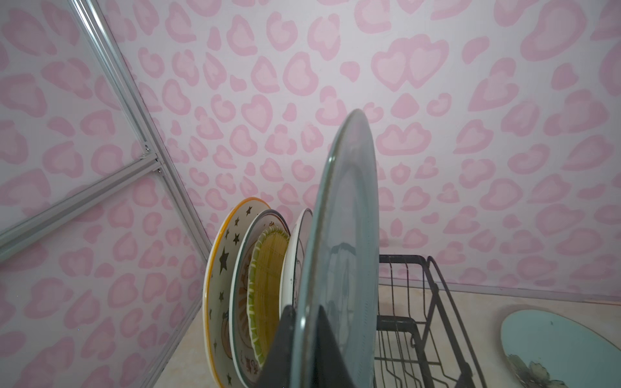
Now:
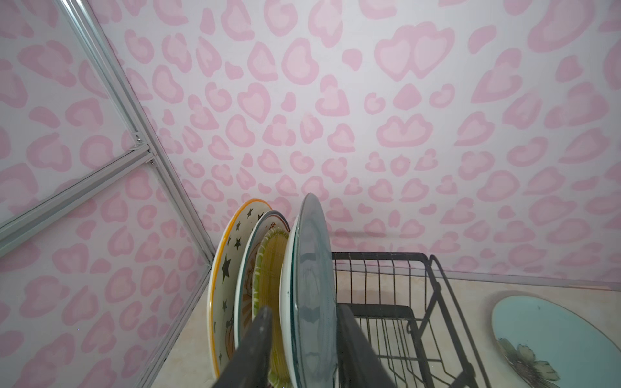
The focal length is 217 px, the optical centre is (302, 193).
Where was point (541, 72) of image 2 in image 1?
[536, 80]
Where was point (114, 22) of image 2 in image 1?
[130, 40]
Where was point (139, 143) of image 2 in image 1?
[148, 152]
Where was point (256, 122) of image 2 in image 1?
[259, 131]
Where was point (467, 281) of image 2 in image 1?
[474, 294]
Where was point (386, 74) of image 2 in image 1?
[383, 84]
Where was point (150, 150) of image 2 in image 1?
[158, 159]
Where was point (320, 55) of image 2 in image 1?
[319, 67]
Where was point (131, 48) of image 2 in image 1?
[143, 63]
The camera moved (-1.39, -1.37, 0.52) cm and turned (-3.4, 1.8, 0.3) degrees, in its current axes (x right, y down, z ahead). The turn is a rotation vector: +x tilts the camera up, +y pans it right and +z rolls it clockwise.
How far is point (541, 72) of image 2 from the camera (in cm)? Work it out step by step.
In image 1: (536, 80)
Lens distortion: small, but non-square pixels can throw off triangulation
Estimated depth ≈ 34.7 cm
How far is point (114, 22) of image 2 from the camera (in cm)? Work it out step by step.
In image 1: (130, 40)
Lens distortion: small, but non-square pixels can throw off triangulation
Estimated depth ≈ 42.8 cm
